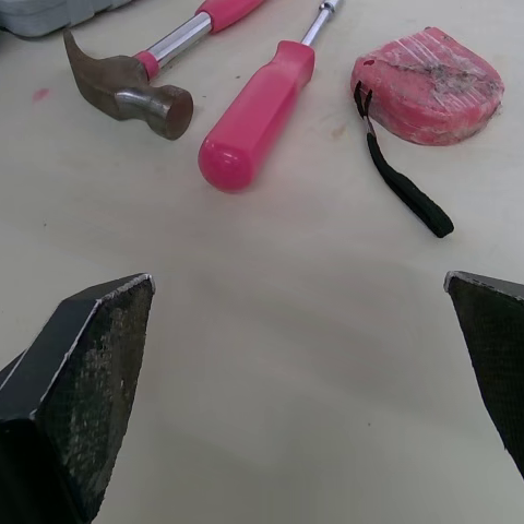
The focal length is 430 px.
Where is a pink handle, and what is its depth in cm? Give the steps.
Position in the image: (235, 150)
Opposite edges: (236, 99), (282, 129)
Size in the image = √((282 − 236)² + (129 − 99)²) = 55 px
Real size ≈ 2.1 cm
Depth = focal length × real size / size in the image = 430 × 2.1 / 55 = 16.4 cm
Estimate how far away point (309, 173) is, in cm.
17.0
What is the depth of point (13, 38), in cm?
21.3
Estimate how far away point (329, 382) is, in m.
0.12
